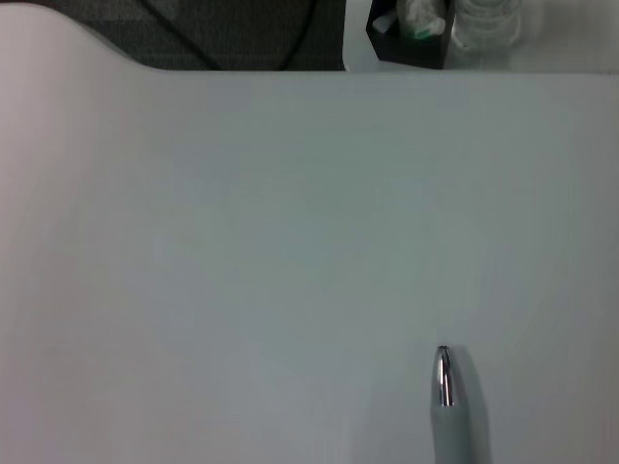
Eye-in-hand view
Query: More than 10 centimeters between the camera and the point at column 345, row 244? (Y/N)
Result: Y
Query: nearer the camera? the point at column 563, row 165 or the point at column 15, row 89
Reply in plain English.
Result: Should be the point at column 563, row 165.
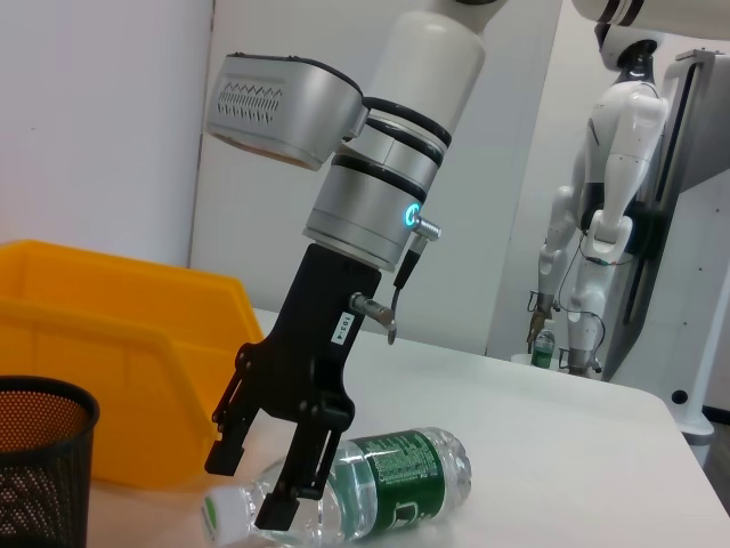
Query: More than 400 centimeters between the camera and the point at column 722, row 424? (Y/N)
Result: N
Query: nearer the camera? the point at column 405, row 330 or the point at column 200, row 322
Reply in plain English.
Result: Should be the point at column 200, row 322.
